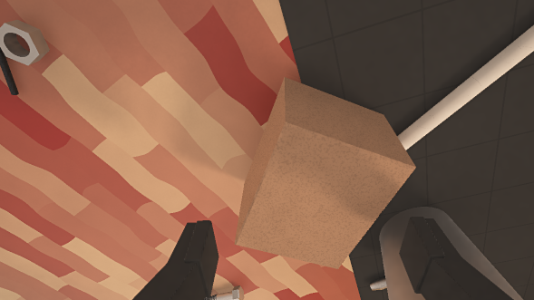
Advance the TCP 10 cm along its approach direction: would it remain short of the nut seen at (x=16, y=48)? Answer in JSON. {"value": false}
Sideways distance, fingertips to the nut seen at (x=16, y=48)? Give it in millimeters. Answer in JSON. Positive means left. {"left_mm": 138}
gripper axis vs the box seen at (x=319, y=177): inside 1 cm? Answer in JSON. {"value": false}
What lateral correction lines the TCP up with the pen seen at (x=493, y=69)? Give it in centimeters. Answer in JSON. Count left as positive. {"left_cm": -9.2}
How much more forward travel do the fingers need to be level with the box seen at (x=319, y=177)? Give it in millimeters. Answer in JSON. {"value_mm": 14}
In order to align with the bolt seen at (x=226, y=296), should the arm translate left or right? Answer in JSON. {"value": "left"}
